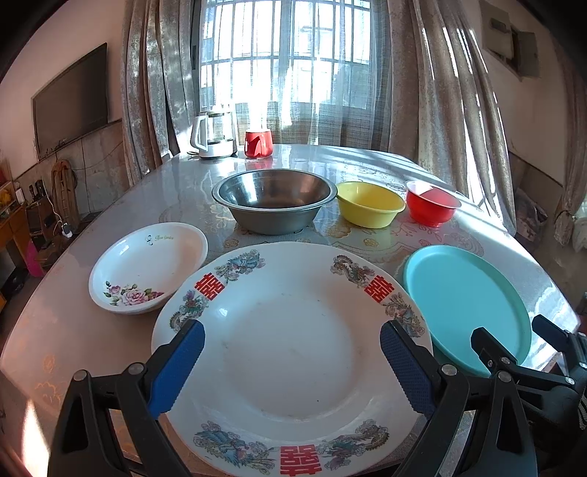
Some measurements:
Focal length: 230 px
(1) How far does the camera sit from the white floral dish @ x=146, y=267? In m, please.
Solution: 0.233 m
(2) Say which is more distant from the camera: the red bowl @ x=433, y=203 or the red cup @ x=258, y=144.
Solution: the red cup
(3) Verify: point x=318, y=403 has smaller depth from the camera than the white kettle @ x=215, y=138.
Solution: yes
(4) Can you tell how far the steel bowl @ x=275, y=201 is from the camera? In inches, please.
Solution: 14.5 in
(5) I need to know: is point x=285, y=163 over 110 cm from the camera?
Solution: no
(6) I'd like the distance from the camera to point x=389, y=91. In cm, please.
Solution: 83.4 cm
